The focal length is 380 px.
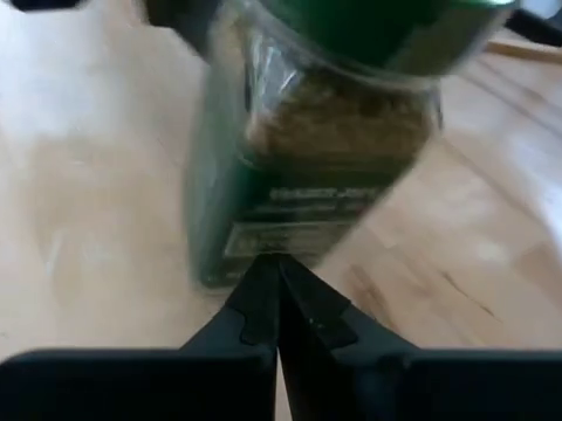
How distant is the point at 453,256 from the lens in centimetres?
17.6

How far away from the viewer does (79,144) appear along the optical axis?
158mm

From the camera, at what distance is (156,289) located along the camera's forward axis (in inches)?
4.86

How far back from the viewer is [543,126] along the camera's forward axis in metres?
0.30

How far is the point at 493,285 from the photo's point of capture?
0.559 feet

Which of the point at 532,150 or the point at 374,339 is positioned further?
the point at 532,150

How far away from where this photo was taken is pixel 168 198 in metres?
0.15

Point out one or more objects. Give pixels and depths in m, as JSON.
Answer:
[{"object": "jar", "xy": [320, 129], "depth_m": 0.071}]

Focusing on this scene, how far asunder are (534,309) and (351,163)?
0.14 m

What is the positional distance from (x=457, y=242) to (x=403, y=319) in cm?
5.9

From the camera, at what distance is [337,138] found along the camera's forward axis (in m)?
0.07

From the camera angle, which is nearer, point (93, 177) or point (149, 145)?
point (93, 177)

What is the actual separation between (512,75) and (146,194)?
0.36 meters

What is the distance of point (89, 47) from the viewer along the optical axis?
0.698ft

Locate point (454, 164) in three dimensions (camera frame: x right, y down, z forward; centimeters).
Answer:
(10.0, -2.7, 23.1)

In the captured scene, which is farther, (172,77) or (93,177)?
(172,77)

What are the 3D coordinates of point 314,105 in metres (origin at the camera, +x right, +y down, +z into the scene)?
(0.006, -0.019, 0.069)

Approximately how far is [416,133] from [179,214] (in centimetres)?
9.8
